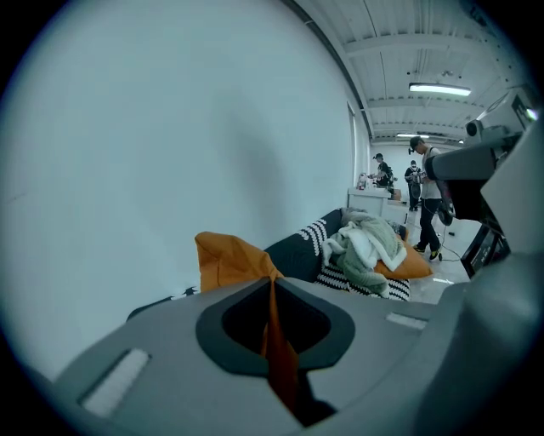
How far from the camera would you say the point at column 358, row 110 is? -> 2231 mm
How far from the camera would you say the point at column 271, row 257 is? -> 484 mm
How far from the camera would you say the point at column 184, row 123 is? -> 251 mm
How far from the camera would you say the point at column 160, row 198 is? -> 246 mm
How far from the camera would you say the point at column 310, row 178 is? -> 718 mm
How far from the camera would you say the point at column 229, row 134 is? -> 348 mm
